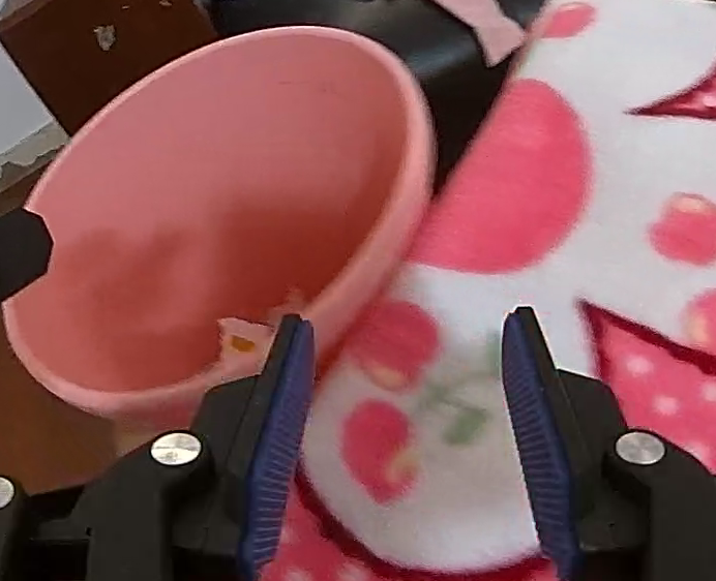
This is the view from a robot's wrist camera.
What's the distance from my viewpoint to the spot at column 240, row 142? Report lengths in millimeters.
=> 373
What's the distance from my viewpoint to the spot at column 518, row 514? Report lengths in millimeters.
=> 186
What's the distance from my viewpoint to the spot at column 133, row 397? Report lengths in millimeters.
=> 218
What's the distance from my viewpoint to the spot at column 257, row 301? Report lengths in millimeters.
=> 447
